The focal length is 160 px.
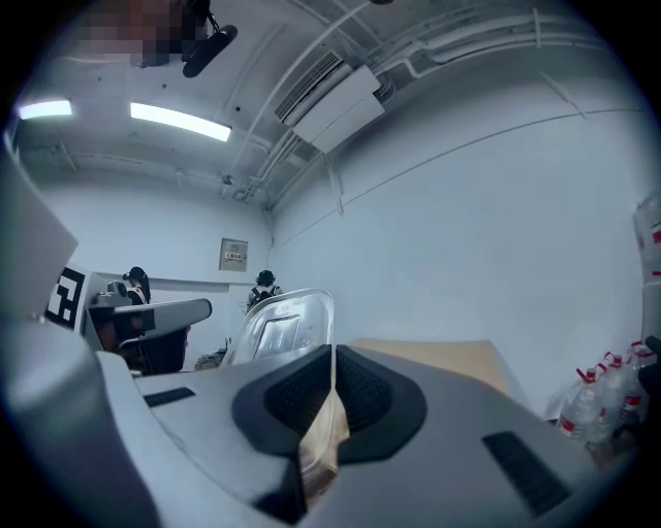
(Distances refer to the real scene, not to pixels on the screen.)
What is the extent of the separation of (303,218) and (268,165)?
3.402 feet

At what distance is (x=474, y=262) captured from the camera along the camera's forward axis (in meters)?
0.830

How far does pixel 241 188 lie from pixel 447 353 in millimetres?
3443

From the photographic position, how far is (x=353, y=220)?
5.262 ft

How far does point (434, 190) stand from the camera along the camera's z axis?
1042mm

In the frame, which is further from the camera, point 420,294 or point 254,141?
point 254,141

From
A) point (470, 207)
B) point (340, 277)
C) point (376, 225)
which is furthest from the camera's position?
point (340, 277)

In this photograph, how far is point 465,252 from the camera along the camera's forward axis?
2.884 ft

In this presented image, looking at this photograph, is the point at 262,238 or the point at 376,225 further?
the point at 262,238

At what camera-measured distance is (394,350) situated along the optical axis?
934 millimetres

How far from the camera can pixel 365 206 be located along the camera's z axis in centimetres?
151.8

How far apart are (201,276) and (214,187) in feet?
5.336

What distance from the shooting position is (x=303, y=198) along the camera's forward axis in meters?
2.353

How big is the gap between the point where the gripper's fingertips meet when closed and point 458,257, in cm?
120.0

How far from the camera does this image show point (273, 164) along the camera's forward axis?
205.5cm

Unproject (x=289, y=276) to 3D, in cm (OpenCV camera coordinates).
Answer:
(-66.7, 15.8, 239.2)

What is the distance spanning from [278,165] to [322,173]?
2.411 ft

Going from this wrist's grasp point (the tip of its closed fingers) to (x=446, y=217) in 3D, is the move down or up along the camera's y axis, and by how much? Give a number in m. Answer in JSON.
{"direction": "up", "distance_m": 0.424}

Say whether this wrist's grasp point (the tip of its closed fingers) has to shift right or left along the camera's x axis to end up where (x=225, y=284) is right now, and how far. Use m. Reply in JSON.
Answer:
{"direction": "left", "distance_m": 1.817}

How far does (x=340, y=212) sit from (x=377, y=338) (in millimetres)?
1372

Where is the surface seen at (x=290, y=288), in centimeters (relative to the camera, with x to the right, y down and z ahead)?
(-64.0, 33.0, 234.6)

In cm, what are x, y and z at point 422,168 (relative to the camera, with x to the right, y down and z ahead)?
(78.2, -85.0, 110.4)

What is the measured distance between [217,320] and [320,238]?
2.158m

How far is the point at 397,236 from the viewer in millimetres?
1257

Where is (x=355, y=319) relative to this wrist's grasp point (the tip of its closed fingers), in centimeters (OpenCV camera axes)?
(23.7, 45.9, 136.4)

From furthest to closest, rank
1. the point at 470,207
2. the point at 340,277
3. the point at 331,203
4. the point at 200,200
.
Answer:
the point at 200,200 > the point at 331,203 > the point at 340,277 > the point at 470,207

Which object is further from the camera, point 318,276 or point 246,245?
point 246,245
